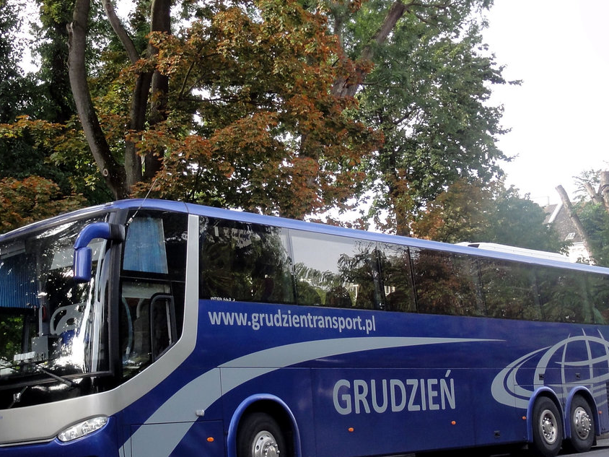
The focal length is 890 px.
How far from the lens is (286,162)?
17067 millimetres

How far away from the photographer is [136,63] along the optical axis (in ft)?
57.1

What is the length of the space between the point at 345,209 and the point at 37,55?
12192mm

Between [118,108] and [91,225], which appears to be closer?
[91,225]

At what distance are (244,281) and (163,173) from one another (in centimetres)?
442

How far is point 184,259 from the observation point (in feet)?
36.0

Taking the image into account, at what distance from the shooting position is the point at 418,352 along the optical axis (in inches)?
571

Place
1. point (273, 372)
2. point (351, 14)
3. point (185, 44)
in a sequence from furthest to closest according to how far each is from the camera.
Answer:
1. point (351, 14)
2. point (185, 44)
3. point (273, 372)

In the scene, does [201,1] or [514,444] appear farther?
[201,1]

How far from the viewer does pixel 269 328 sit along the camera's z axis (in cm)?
1195

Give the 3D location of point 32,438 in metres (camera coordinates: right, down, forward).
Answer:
(-3.09, 2.38, 9.94)

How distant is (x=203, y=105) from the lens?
734 inches

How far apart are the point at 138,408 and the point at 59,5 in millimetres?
12684

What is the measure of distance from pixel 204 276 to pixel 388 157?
27689 mm

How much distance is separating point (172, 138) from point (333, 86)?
9314mm

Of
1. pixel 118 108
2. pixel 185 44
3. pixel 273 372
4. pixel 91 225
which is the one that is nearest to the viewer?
pixel 91 225

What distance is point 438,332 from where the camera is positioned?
15.0m

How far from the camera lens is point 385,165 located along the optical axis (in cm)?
3851

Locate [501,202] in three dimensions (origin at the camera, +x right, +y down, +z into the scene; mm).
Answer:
(7210, -945, 32742)

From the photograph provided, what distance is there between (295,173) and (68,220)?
6555 mm

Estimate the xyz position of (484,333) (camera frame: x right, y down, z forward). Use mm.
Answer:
(3236, 1896, 16033)

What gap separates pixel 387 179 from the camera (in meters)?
36.6
